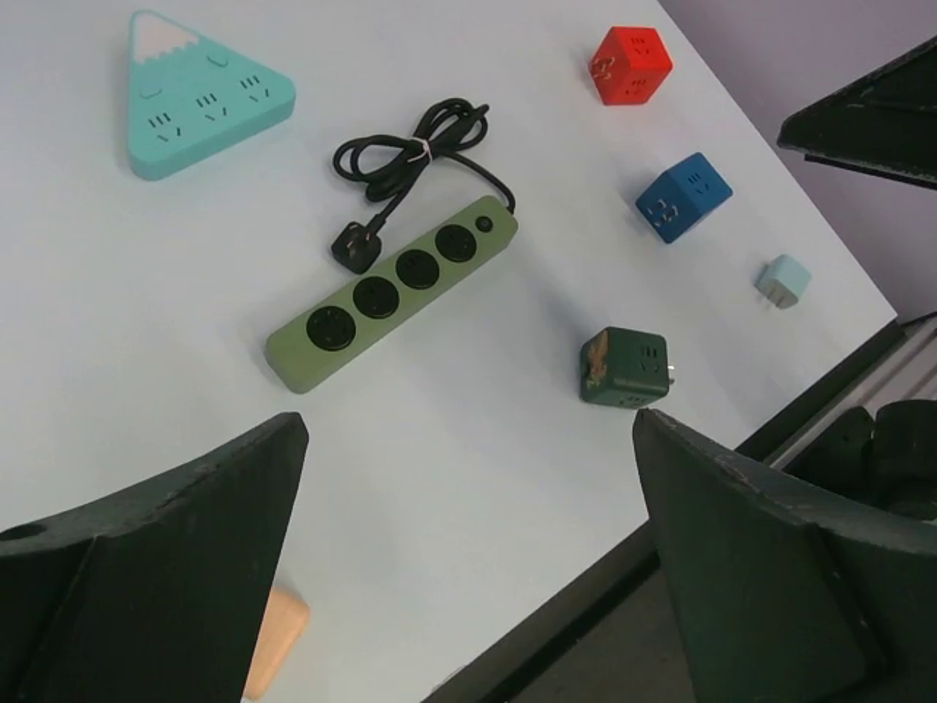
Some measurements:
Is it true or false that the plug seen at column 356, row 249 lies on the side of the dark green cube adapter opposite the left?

false

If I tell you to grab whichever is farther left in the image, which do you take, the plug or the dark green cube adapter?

the plug

